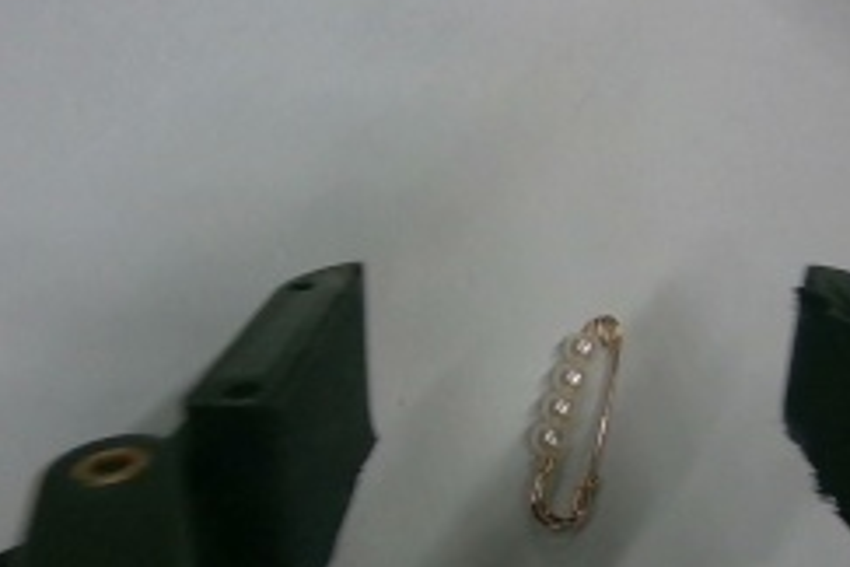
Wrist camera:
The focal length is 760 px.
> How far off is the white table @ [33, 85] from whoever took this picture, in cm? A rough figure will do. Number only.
14
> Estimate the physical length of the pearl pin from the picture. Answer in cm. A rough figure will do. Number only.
4
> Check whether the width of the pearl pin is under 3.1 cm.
yes
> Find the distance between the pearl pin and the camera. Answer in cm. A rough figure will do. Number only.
13
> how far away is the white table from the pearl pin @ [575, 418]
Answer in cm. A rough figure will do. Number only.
11
